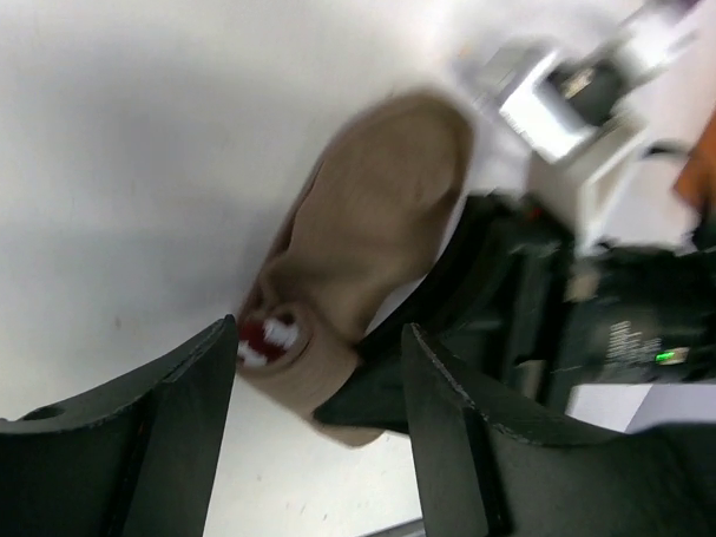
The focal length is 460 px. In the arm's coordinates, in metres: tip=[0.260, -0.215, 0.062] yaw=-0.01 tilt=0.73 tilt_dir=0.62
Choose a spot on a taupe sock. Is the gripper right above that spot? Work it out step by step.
Taupe sock: pixel (374, 215)
Spot straight below the gripper: (245, 269)
Error right in the image ≈ 0.056 m
Error up in the image ≈ 0.016 m
Image right, in the arm's axes = (cos(yaw), sin(yaw)) = (cos(-0.01), sin(-0.01)) = (1.000, -0.010)
Image up, in the arm's axes = (-sin(yaw), cos(yaw)) = (0.010, 1.000)
Move = error right × image right + error up × image up = 0.056 × (1.000, -0.010) + 0.016 × (0.010, 1.000) = (0.056, 0.015) m
Goal = tip + move = (0.260, -0.215) + (0.056, 0.015) = (0.316, -0.200) m
Distance to move = √(0.056² + 0.015²) = 0.058 m
Lined up (within 0.02 m)? 0.058 ≥ 0.02, so no
